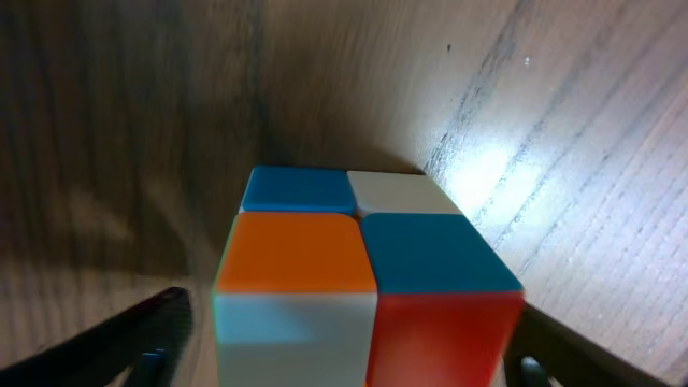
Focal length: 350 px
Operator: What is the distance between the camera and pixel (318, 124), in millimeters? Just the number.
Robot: 90
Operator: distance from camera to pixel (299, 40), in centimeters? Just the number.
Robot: 8.1
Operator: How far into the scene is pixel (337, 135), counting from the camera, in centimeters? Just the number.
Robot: 9.2
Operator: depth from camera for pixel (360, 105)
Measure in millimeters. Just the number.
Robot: 89
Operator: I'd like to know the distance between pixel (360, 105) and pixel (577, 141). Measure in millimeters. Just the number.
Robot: 65
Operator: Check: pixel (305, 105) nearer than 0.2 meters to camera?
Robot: Yep.
